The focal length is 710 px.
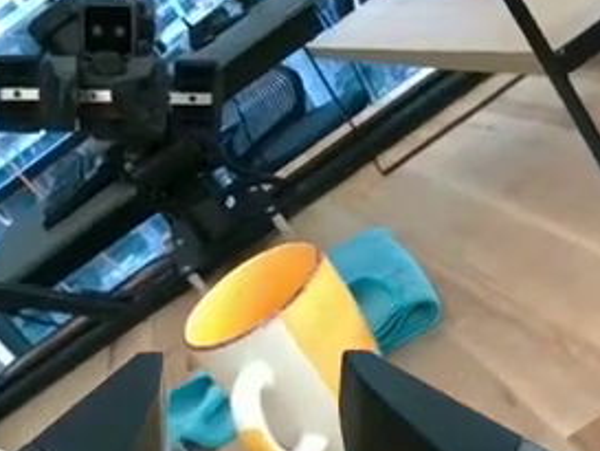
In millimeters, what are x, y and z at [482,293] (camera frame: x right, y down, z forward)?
(108, 42, 449)

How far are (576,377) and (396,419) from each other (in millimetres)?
297

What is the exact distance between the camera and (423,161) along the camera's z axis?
67.8 centimetres

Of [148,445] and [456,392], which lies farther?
[456,392]

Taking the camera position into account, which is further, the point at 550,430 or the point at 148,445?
the point at 550,430

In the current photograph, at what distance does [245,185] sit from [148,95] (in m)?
0.21

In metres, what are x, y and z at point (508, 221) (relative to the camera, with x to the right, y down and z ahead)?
(0.137, -0.002, 0.505)

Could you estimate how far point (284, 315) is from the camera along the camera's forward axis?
13.34 inches

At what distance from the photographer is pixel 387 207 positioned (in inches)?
25.04

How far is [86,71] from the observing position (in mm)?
575

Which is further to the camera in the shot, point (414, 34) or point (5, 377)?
point (5, 377)

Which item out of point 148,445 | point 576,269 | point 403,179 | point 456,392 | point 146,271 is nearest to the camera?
point 148,445

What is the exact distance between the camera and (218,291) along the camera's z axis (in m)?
0.41

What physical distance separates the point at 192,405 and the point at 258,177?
32.9 cm

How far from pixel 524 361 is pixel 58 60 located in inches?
16.47

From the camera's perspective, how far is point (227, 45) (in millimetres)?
1227

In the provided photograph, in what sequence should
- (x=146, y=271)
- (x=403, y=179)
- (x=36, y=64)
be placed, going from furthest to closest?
(x=146, y=271), (x=403, y=179), (x=36, y=64)

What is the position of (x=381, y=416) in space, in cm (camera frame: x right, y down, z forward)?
(1.0, 2.3, 8.8)

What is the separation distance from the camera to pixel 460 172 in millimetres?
617

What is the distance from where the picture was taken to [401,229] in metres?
0.59

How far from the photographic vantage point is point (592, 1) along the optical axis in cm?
30.8

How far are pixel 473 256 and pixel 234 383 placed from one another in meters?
0.21

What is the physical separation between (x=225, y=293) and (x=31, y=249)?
89.6 cm
